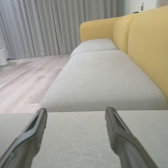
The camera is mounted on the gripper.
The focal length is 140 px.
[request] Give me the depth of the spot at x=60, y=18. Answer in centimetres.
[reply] 356.9 centimetres.
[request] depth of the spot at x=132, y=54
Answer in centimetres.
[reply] 134.7 centimetres.
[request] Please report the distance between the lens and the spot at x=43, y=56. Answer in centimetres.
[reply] 388.5 centimetres.
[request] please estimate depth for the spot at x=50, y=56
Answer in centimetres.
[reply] 382.1 centimetres.
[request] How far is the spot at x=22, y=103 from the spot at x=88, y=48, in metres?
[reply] 1.058 metres.
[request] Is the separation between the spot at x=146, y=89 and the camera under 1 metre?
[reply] Yep.
